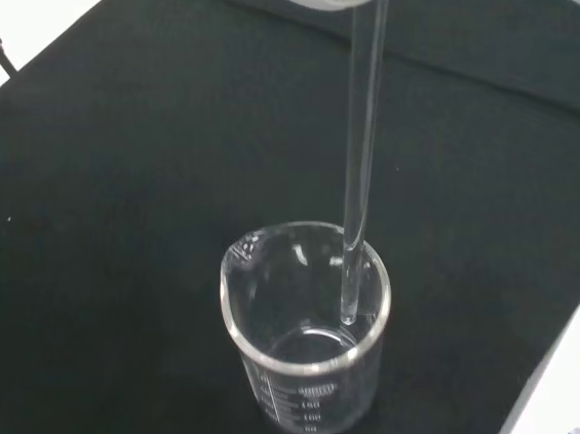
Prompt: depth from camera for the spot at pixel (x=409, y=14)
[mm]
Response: 494 millimetres

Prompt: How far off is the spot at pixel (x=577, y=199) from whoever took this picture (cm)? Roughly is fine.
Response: 38 centimetres

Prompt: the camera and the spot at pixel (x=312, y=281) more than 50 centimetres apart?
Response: no

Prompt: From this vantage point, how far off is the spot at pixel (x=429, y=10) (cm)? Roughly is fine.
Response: 50 centimetres

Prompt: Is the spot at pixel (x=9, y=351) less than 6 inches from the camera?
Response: no

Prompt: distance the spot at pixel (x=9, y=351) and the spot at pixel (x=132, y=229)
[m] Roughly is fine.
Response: 0.10 metres

